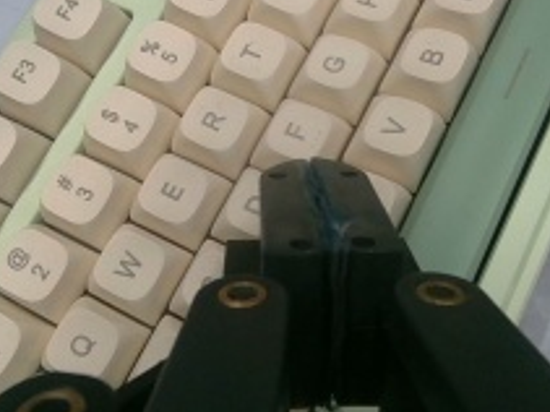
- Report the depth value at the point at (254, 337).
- about 6.9 cm
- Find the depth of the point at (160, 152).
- about 13.2 cm
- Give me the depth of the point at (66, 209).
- about 12.3 cm
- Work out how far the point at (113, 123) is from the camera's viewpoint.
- about 12.9 cm
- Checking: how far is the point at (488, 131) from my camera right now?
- about 12.0 cm
